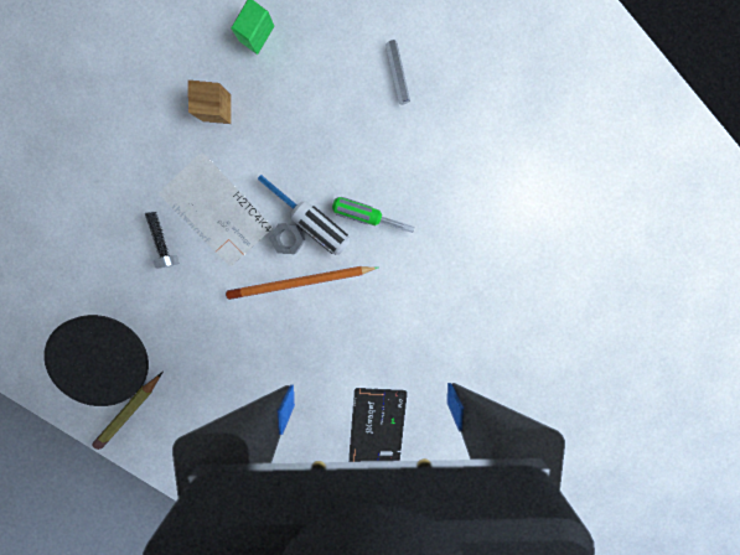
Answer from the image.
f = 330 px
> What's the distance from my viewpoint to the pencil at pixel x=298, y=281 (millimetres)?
Approximately 297 mm.
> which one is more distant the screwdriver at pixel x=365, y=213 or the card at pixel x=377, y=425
The card.
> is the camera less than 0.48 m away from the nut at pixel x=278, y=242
Yes.
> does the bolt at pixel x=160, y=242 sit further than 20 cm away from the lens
Yes.
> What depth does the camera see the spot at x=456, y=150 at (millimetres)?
Approximately 290 mm.
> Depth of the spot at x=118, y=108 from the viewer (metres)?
Approximately 0.276 m.
